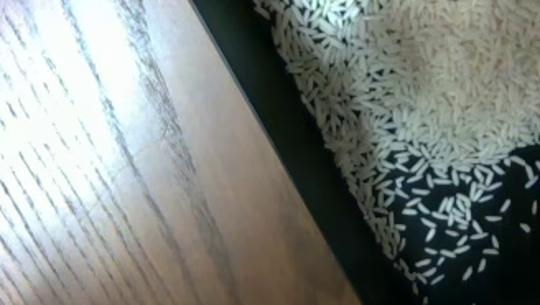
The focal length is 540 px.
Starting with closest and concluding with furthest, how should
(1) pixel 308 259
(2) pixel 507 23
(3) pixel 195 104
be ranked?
1. (2) pixel 507 23
2. (3) pixel 195 104
3. (1) pixel 308 259

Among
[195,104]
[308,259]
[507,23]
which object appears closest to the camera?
[507,23]

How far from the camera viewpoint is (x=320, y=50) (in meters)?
0.180

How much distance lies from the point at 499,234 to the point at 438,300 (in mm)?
39

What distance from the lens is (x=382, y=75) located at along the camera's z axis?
18.2cm

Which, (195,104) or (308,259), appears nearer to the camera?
(195,104)

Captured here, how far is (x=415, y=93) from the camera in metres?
0.183

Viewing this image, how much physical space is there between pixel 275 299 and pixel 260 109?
8.6cm

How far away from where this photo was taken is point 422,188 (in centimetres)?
19.6

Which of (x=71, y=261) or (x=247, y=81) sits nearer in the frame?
(x=247, y=81)

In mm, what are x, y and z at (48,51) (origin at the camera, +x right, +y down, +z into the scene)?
(-72, -33, 190)

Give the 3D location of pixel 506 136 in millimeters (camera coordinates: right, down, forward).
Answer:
(87, -6, 186)

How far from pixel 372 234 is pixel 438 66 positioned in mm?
69

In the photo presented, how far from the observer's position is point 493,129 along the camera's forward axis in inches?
7.32

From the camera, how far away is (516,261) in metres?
0.206

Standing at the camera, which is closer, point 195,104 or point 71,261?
point 195,104

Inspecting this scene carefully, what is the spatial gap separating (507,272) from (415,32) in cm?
10.8

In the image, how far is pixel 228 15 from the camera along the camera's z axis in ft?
0.574

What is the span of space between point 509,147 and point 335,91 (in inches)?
2.72

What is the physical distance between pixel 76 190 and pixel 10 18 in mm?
62

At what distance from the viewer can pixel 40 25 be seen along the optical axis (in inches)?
7.37

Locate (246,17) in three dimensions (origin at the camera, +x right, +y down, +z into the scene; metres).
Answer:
(-0.007, -0.043, 0.177)

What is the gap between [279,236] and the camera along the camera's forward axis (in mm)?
212
